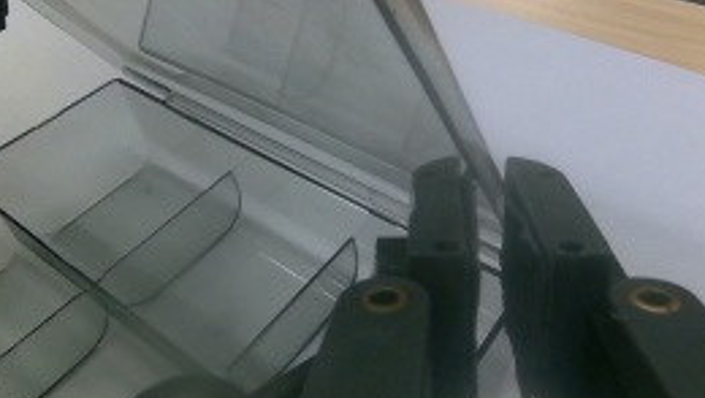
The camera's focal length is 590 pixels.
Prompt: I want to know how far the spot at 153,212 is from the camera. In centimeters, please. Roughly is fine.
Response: ~25 cm

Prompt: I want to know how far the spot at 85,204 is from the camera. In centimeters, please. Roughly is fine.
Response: ~26 cm

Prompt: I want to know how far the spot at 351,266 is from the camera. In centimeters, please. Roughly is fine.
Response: ~20 cm

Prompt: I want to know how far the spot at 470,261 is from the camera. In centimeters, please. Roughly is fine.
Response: ~8 cm

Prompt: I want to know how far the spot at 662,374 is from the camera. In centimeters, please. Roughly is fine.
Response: ~5 cm

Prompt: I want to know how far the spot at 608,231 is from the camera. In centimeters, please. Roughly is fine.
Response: ~21 cm

